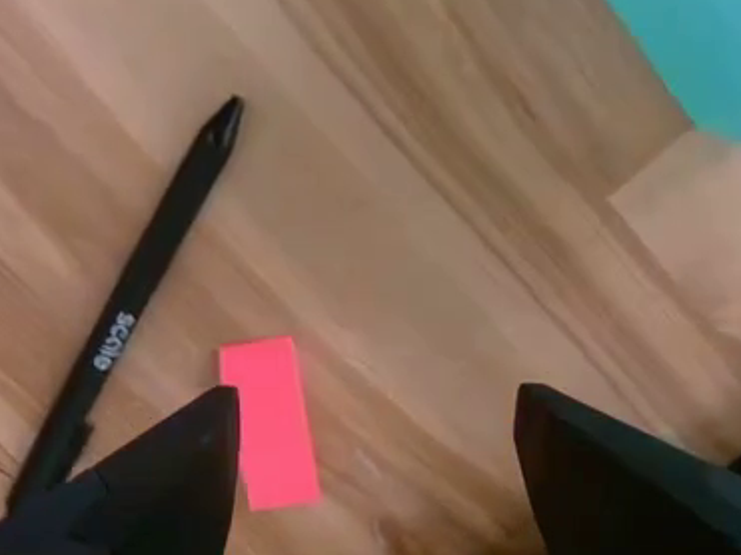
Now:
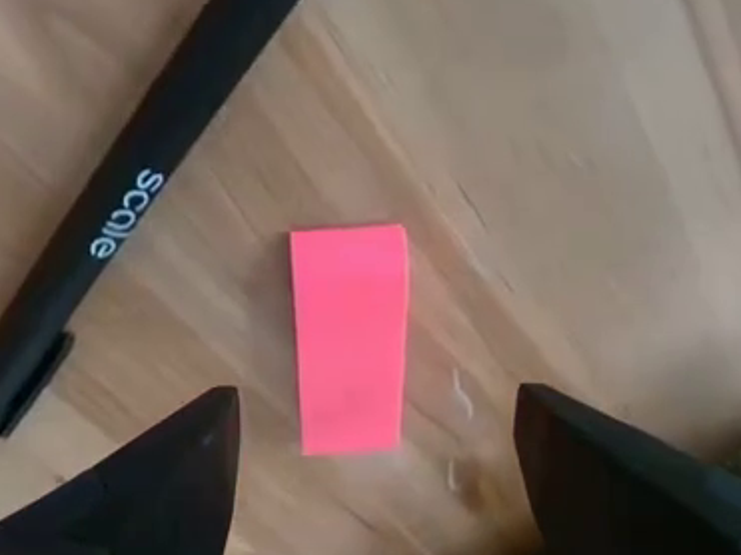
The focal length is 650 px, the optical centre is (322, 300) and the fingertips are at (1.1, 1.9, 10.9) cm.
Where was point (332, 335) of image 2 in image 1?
[255, 414]
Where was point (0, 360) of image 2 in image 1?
[46, 445]
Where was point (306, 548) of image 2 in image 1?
out of view
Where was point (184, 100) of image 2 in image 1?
[140, 270]
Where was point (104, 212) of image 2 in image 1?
[100, 339]
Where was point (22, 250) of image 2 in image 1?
[62, 373]
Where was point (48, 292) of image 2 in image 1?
[73, 394]
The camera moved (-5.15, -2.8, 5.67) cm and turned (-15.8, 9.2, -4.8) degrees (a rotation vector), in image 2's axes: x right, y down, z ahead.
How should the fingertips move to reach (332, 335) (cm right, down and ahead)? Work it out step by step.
Match in image 1: (255, 414)
Lens distortion: small
Without the rotation = (255, 414) rotated by (15.8, -9.2, 4.8) degrees = (145, 223)
Disparity in x = 145 - 332 = -187 px
Pixels from centre = 145 - 322 = -177 px
Depth = (focal length * move right - pixels from centre * move ahead) / disparity = (650 * (-5.15) - (-177) * 5.67) / (-187) = (-3347.5 - (-1003.59)) / (-187) = -2343.91 / (-187) = 12.5 cm
Right of the camera = (x - centre x) * depth / focal length = (332 - 322) * 12.5 / 650 = 0.2 cm
Down from the camera = (y - centre y) * depth / focal length = (335 - 300) * 12.5 / 650 = 0.7 cm
Offset = (right, down, depth) - fingertips = (0.2, 0.7, 12.5) - (1.1, 1.9, 10.9) = (-0.9, -1.2, 1.6) cm
Between the fingers? no
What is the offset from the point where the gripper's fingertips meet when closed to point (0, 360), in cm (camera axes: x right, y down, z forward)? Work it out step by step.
Match in image 1: (46, 445)
Lens distortion: small
Without the rotation = (46, 445) rotated by (15.8, -9.2, 4.8) degrees = (-85, 238)
Disparity in y = 238 - 360 = -122 px
Pixels from centre = 238 - 300 = -62 px
Depth = (focal length * move down - pixels from centre * move ahead) / disparity = (650 * (-2.8) - (-62) * 5.67) / (-122) = (-1820 - (-351.54)) / (-122) = -1468.46 / (-122) = 12.0 cm
Right of the camera = (x - centre x) * depth / focal length = (0 - 322) * 12.0 / 650 = -5.9 cm
Down from the camera = (y - centre y) * depth / focal length = (360 - 300) * 12.0 / 650 = 1.1 cm
Offset = (right, down, depth) - fingertips = (-5.9, 1.1, 12.0) - (1.1, 1.9, 10.9) = (-7.0, -0.8, 1.1) cm
Between the fingers? no
